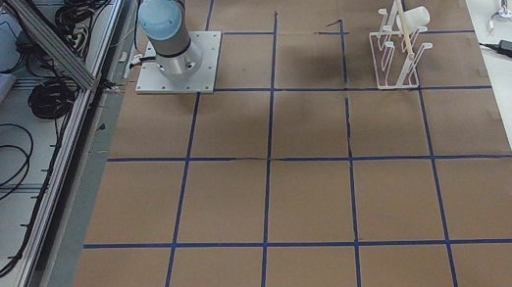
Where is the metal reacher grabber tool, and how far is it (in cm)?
(504, 12), 141.7 cm
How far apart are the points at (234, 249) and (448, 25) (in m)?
1.031
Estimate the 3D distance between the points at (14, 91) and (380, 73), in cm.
196.9
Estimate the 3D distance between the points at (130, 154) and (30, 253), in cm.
97.2
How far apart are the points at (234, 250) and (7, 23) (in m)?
2.162
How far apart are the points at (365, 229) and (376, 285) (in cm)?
13.4
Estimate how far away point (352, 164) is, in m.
1.053
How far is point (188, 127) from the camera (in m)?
1.113
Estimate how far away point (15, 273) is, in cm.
151.1
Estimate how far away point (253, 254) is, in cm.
93.3
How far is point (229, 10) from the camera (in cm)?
135.0
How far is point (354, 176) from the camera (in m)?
1.032
